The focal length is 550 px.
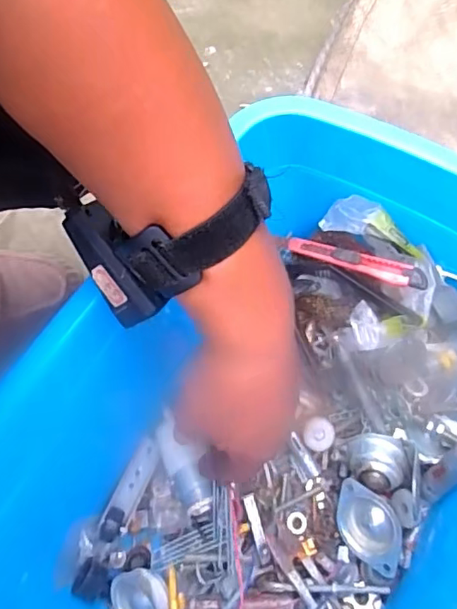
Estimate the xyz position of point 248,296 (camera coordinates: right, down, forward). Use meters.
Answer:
(0.010, -0.006, 0.270)

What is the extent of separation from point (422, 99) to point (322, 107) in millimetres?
312

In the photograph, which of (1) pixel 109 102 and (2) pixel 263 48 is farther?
(2) pixel 263 48

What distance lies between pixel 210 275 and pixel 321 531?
286 millimetres

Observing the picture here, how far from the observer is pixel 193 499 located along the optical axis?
45.3cm

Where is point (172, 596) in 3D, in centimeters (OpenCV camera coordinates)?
(-3.9, 21.3, 46.4)

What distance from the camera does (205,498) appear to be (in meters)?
0.452

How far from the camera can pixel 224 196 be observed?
248 mm

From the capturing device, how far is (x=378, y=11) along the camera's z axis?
26.03 inches

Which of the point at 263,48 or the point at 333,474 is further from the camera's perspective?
the point at 263,48

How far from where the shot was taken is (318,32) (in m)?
0.650

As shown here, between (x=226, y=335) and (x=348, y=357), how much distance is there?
18.8 centimetres

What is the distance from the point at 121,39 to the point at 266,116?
0.623 feet

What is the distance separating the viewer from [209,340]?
29.0 centimetres

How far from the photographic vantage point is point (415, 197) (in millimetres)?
384

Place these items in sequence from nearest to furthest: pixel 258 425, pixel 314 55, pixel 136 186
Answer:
pixel 136 186, pixel 258 425, pixel 314 55

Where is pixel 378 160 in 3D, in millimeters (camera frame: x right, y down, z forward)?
(106, -102, 372)

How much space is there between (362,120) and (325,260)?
0.415 ft

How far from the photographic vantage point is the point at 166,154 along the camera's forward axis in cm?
22.5

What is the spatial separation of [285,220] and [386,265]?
0.330 ft

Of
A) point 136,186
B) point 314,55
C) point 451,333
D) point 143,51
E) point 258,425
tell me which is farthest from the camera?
point 314,55

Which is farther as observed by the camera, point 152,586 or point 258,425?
point 152,586

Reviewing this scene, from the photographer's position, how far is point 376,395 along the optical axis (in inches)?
17.47
